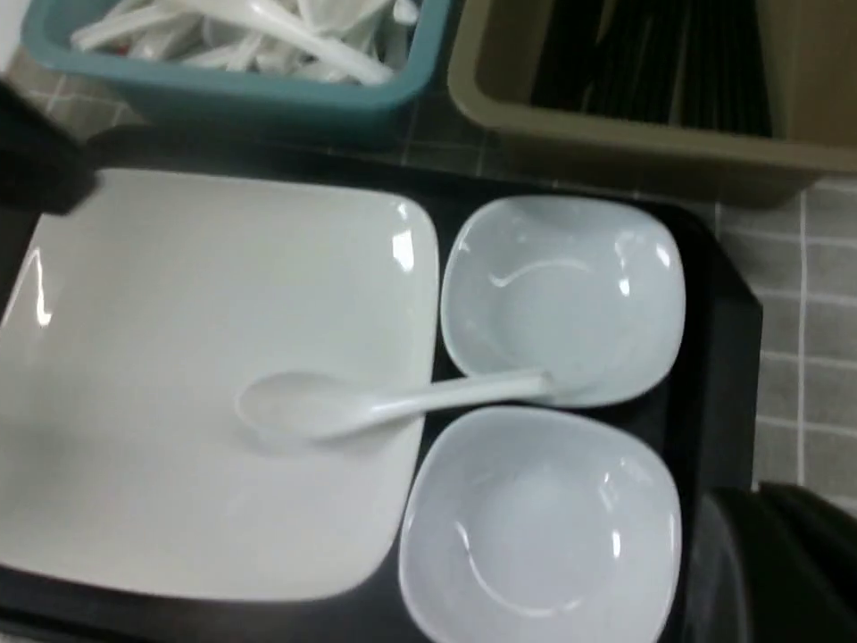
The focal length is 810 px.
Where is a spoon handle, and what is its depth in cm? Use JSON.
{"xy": [517, 385], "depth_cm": 40.6}
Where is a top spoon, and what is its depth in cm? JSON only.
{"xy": [295, 405], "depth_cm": 43.4}
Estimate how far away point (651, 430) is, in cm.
42.1
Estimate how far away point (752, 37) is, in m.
0.524
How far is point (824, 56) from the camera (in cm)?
48.7
